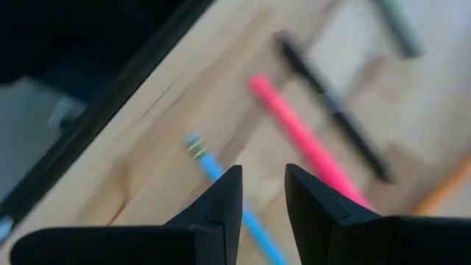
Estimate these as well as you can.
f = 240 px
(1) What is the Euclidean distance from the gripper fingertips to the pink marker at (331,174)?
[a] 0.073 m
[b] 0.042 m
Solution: [a] 0.073 m
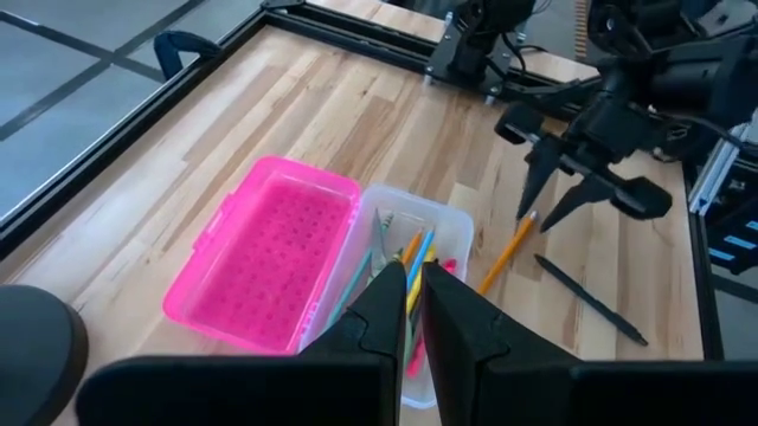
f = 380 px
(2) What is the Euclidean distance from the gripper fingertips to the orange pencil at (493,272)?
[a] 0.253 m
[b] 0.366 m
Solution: [b] 0.366 m
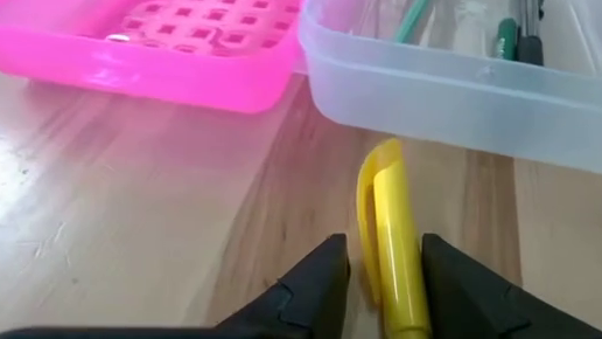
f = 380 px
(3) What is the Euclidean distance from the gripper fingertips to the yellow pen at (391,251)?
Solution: 0.015 m
